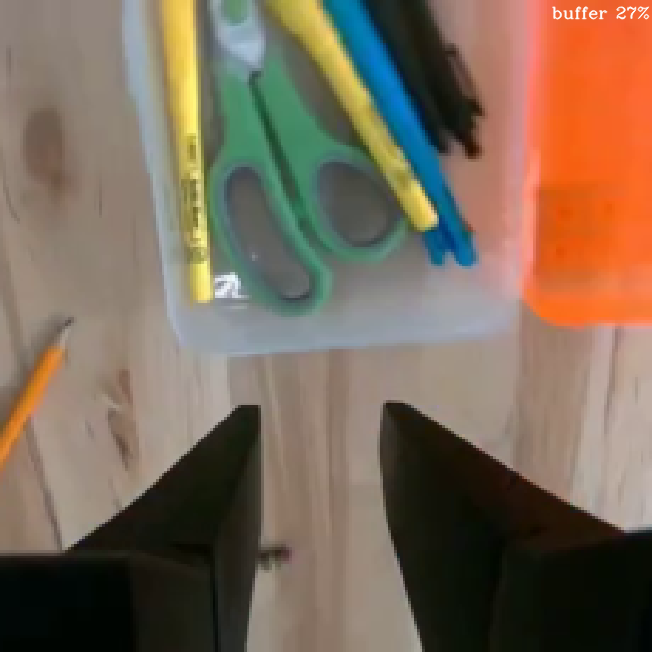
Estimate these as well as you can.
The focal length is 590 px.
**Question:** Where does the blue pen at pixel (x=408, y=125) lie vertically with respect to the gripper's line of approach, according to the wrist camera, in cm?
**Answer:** up: 4.9

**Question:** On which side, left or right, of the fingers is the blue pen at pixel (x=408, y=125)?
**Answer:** right

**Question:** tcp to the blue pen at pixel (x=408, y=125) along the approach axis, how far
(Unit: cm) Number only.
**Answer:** 13.3

